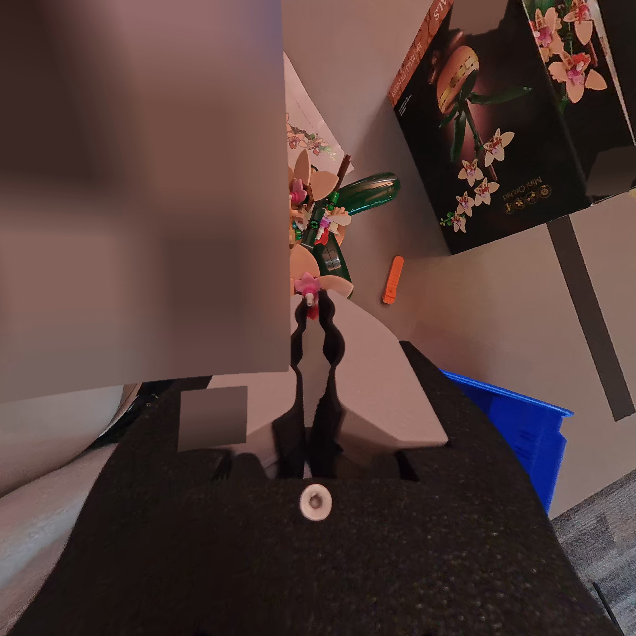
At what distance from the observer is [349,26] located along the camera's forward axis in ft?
1.275

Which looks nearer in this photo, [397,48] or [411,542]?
[411,542]

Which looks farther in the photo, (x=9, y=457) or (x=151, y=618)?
(x=9, y=457)

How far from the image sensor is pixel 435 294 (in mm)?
414

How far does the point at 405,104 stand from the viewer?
37.6 centimetres

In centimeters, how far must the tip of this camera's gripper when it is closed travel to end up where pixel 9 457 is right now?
29.0

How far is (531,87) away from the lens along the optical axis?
23.4cm

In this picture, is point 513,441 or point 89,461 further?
point 513,441

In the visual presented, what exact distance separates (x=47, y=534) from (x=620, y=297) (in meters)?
0.806

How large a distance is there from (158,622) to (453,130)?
431mm

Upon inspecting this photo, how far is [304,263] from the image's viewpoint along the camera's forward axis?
150 mm

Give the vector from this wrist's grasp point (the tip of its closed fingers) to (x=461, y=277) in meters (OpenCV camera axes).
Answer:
(0.229, -0.054, 0.277)

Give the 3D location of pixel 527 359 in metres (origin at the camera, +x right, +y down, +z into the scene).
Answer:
(0.345, 0.069, 0.440)

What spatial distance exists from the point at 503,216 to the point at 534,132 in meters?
0.084

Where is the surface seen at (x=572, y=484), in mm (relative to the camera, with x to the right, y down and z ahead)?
(432, 282, 453)

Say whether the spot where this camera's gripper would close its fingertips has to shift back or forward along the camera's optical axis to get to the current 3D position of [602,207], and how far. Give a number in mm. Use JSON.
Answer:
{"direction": "forward", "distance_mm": 317}

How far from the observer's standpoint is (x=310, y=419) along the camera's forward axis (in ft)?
1.262

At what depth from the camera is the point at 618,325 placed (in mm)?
467

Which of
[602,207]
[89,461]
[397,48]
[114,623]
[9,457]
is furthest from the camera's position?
[602,207]

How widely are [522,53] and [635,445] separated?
0.644 m

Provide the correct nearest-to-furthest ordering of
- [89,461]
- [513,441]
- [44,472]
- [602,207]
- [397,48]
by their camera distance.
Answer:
[44,472]
[89,461]
[513,441]
[397,48]
[602,207]

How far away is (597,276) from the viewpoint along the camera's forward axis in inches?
18.09

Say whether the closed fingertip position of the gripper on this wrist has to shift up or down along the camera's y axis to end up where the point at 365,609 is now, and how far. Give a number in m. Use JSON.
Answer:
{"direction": "down", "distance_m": 0.052}

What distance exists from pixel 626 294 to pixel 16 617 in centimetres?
83.5

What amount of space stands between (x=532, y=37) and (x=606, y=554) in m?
2.138

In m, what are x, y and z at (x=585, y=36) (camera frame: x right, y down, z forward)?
(0.226, -0.237, 0.225)

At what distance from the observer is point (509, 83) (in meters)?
0.248
